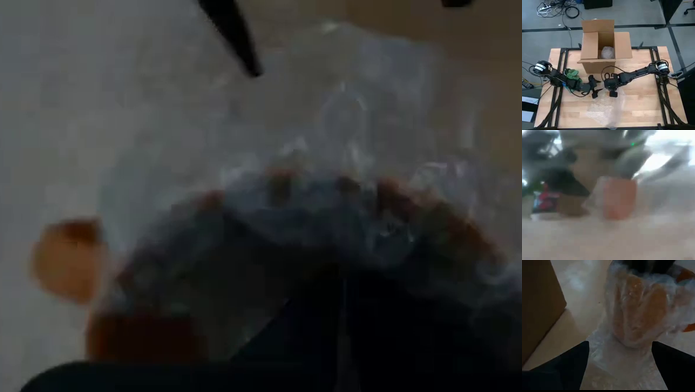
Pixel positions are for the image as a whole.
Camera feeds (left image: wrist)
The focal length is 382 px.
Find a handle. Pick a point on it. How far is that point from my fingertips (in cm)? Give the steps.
Where the fingertips would meet: pixel (340, 275), depth ≈ 10.9 cm
Handle: pixel (67, 258), depth ≈ 16.1 cm
Forward = object depth - fingertip depth = 16.1 - 10.9 = 5.2 cm
Right of the fingertips ≈ -11.1 cm
Down from the fingertips ≈ 0.2 cm
Total distance = sqrt(forward^2 + right^2 + down^2) = sqrt(5.2^2 + (-11.1)^2 + 0.2^2) = 12.3 cm
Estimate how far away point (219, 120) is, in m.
0.168
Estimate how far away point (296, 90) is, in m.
0.172
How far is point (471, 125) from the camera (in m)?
0.179
